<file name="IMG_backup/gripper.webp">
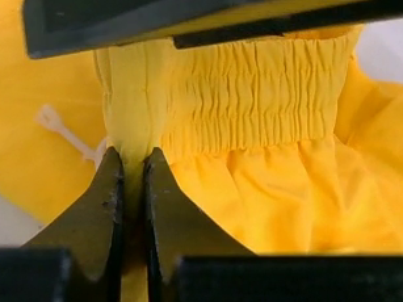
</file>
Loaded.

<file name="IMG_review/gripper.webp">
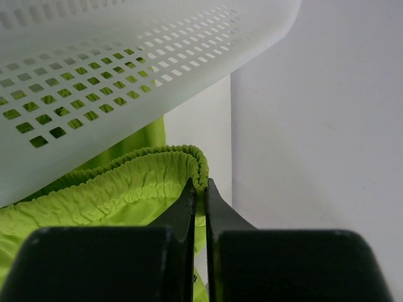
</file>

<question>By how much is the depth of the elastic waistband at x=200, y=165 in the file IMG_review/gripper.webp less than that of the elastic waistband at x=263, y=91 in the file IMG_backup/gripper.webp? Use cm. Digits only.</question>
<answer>8.1</answer>
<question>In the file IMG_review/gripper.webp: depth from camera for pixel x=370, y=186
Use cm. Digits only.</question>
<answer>37.3</answer>
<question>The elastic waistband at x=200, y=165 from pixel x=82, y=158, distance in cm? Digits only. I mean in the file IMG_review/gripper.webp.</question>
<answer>6.7</answer>
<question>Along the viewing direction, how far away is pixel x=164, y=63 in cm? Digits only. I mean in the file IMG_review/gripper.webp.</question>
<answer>19.1</answer>
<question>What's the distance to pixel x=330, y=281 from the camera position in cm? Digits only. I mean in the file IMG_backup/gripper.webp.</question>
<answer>3.5</answer>
